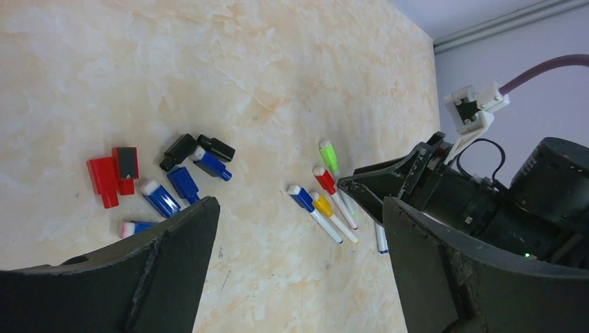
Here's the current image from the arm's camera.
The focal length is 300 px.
distance from camera to the point at (192, 131)?
A: 135 millimetres B: 255 millimetres

B: 255 millimetres

The point at (187, 263) — depth?
A: 64 millimetres B: 108 millimetres

B: 108 millimetres

how far away is the point at (73, 200) from the camera in this shot
A: 131 millimetres B: 192 millimetres

B: 192 millimetres

Guess how far the point at (551, 22) is from the lens.
A: 1225 millimetres B: 872 millimetres C: 1722 millimetres D: 620 millimetres

D: 620 millimetres

Would the point at (190, 64) be farther from the viewpoint than the point at (241, 33)?
A: Yes B: No

B: No

